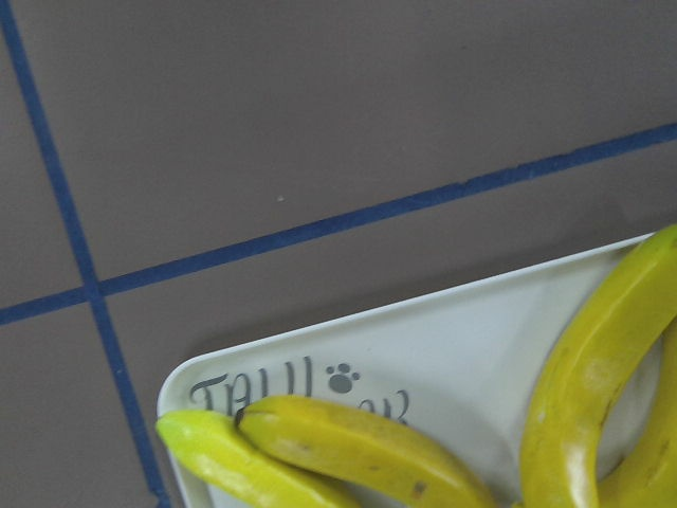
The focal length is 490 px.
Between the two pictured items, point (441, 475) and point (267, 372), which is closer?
point (441, 475)

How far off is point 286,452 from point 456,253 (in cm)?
15.3

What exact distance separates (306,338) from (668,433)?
0.204 metres

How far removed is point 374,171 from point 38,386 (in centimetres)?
25.3

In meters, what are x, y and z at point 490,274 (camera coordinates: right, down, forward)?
(0.093, 0.011, 0.302)

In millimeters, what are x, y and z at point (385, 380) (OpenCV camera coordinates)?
(28, 74, 293)

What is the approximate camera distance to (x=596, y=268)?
0.290 meters

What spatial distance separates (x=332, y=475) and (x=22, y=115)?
0.943 feet

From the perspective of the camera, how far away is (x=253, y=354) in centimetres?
29.7

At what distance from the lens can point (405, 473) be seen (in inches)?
10.37

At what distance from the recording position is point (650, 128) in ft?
0.996

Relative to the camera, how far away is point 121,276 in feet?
1.016

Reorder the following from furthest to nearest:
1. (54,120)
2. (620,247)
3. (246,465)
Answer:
1. (54,120)
2. (620,247)
3. (246,465)

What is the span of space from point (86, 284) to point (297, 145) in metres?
0.159

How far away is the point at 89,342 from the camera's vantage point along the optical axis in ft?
1.021

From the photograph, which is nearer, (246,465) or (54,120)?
(246,465)

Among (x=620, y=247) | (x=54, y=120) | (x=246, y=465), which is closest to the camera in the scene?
(x=246, y=465)

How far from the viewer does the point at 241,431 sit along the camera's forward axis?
270mm

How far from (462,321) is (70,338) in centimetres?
24.5

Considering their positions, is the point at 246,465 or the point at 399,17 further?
the point at 399,17

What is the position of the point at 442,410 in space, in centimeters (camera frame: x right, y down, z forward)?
(6.1, 9.1, 29.1)

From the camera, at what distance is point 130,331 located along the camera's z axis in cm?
31.1

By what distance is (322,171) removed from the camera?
1.005 feet
